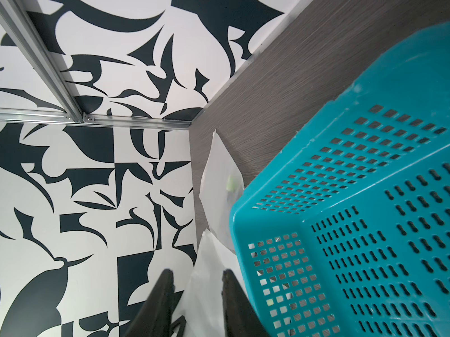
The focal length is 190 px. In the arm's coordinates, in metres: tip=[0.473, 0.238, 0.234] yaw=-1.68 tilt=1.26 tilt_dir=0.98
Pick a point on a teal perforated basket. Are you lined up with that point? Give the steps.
Teal perforated basket: at (356, 219)
Going straight down, the gripper lands at: (425, 232)
Offset right in the picture ≈ -0.055 m
Offset up in the picture ≈ -0.003 m
Picture right, in the arm's axes = (cos(yaw), sin(yaw)) = (cos(-1.68), sin(-1.68)) = (-0.109, -0.994)
Picture up, in the arm's axes = (-sin(yaw), cos(yaw)) = (0.994, -0.109)
Move = offset right · picture right + offset up · picture up = -0.055 · (-0.109, -0.994) + (-0.003) · (0.994, -0.109) = (0.003, 0.055) m
New position = tip + move = (0.473, 0.238) + (0.003, 0.055) = (0.476, 0.293) m
Distance to move = √(0.003² + 0.055²) = 0.055 m
Lined up (within 0.02 m)? 0.055 ≥ 0.02, so no
